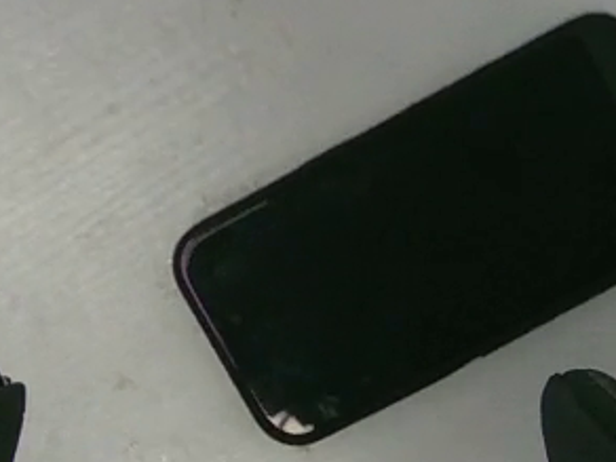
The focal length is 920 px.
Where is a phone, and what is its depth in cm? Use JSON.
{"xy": [522, 188], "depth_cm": 26.7}
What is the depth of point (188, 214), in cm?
28.2
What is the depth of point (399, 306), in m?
0.273
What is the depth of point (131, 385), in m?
0.289
